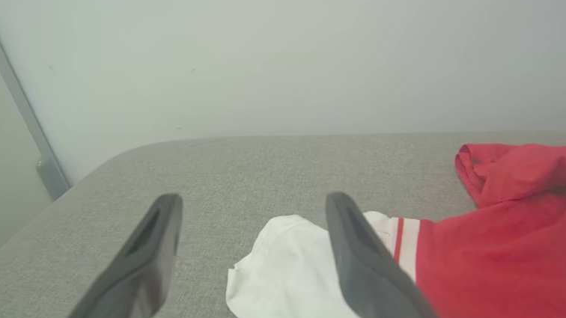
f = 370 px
Quick one: the surface at (177, 137) nearer the lens than the surface at (564, 275)?

No.

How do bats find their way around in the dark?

Many bats make high-pitched sounds and listen for the echoes.

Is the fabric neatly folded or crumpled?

Loosely crumpled

Which is closer to where the photo was taken from, the surface at (233, 152) or the surface at (317, 307)?

The surface at (317, 307).

Does the surface at (535, 288) or the surface at (309, 200) sit farther from the camera?

The surface at (309, 200).

please estimate depth for the pale wall near (314, 34)
No need to be exact.

0.58 meters.

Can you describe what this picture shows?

Red and white fabric lies on a grey surface in front of a pale wall, with two dark gripper fingers in the foreground.

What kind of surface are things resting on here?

They are resting on a flat grey surface that looks slightly textured.

